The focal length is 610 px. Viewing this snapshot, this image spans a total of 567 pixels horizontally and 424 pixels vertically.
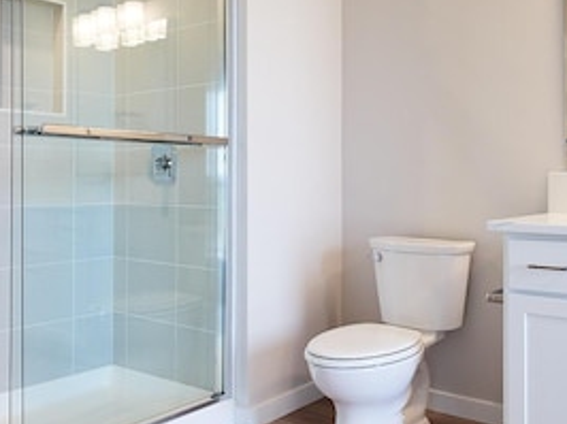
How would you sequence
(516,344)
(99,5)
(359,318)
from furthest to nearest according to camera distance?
(359,318)
(99,5)
(516,344)

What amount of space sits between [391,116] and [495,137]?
0.50 meters

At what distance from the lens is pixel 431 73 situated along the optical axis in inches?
99.5

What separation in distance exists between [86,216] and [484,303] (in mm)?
1573

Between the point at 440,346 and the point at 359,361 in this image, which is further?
the point at 440,346

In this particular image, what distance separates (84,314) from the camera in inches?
93.9

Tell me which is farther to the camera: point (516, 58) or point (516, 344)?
point (516, 58)

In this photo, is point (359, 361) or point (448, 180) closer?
point (359, 361)

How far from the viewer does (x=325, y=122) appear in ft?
9.19

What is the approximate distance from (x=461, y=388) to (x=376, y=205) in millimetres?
862

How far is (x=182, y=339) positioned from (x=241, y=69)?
111cm

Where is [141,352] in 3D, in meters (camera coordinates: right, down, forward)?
(-0.52, 0.53, 2.49)

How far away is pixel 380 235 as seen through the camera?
9.02 ft

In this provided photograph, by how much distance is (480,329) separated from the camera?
96.2 inches

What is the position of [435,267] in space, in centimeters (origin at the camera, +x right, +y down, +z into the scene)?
(60, 21, 233)

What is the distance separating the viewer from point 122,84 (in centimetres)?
223

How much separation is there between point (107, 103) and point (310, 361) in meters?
1.12

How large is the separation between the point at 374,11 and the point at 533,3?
29.2 inches

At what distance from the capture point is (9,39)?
248 centimetres

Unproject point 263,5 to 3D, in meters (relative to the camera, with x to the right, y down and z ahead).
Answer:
(-0.07, -0.85, 2.49)

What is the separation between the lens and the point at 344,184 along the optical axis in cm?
288

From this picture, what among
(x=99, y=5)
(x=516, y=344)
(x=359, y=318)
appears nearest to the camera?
(x=516, y=344)

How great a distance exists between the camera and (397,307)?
2427 mm
